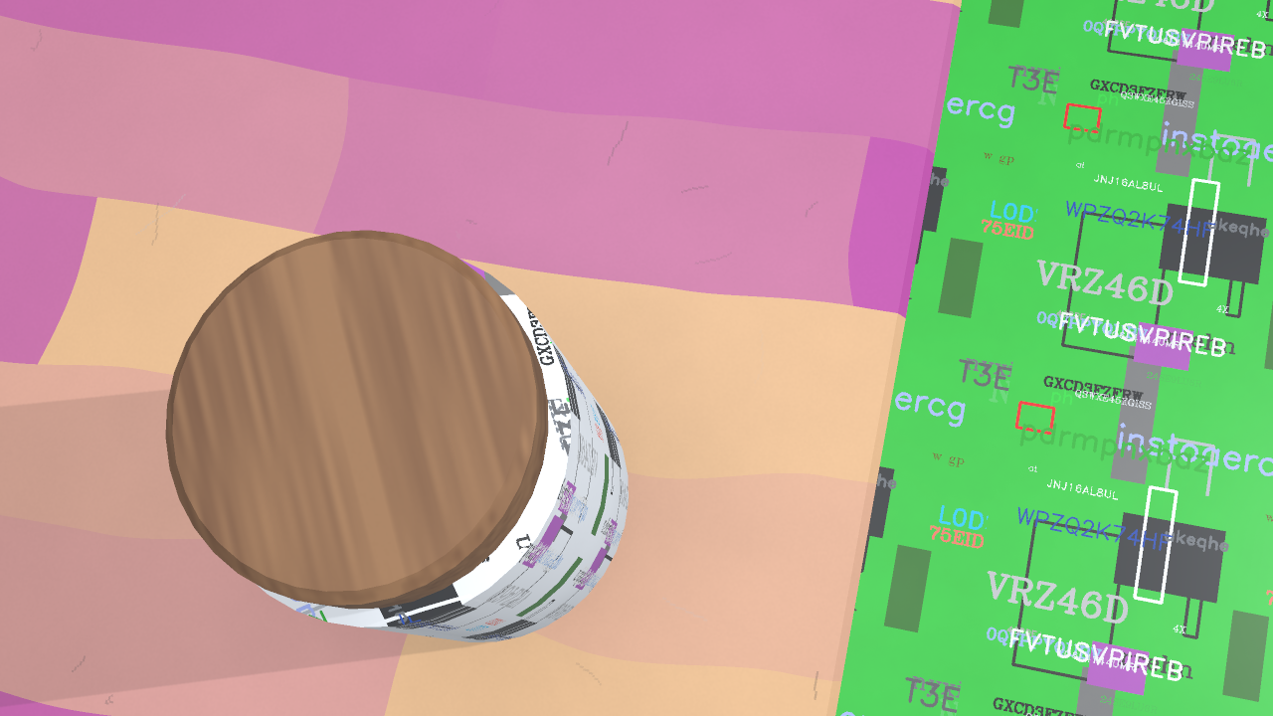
What's the camera depth reading for the jar located at (394, 444)?
[A] 23 cm [B] 8 cm [C] 14 cm [D] 39 cm
[A] 23 cm
When you look at this photo, can you tell me which of the two, the spot at (541, 613) or the spot at (407, 577), is positioned farther away from the camera that took it?
[A] the spot at (407, 577) [B] the spot at (541, 613)
[B] the spot at (541, 613)
Estimate the depth separation of the spot at (1124, 451) relative to the spot at (412, 590).
[A] 405 cm [B] 203 cm [C] 102 cm
[C] 102 cm
Identify the one closer to the camera: the spot at (220, 575) or the spot at (1003, 291).
[A] the spot at (220, 575) [B] the spot at (1003, 291)
[A] the spot at (220, 575)
please estimate depth for the spot at (596, 408)
[A] 15 cm [B] 30 cm
[B] 30 cm
